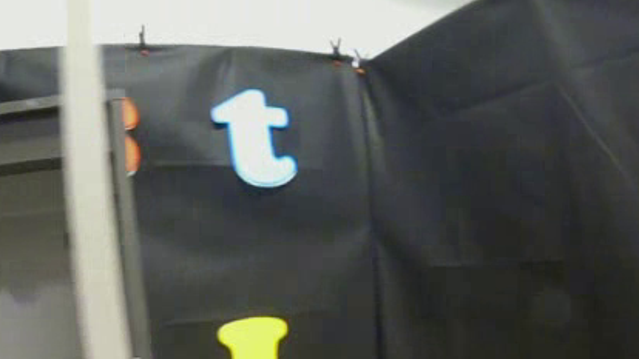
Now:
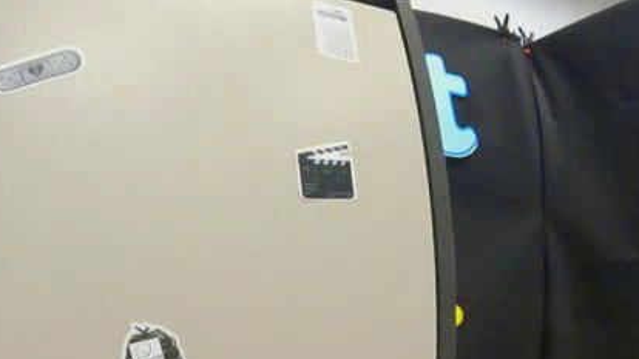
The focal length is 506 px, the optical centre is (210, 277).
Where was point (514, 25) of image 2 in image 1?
[348, 47]
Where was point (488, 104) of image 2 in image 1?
[312, 129]
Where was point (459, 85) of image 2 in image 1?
[279, 116]
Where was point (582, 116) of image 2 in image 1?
[407, 133]
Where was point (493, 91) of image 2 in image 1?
[318, 116]
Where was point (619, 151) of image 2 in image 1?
[440, 166]
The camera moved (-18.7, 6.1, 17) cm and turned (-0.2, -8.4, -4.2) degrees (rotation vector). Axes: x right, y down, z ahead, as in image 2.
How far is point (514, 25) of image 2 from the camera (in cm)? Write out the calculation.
Same point in image 1: (348, 47)
Lens distortion: too large to triangulate
Estimated depth ≈ 105.0 cm
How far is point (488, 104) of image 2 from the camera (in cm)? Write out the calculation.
Same point in image 1: (312, 129)
Lens distortion: too large to triangulate
Estimated depth ≈ 99.7 cm
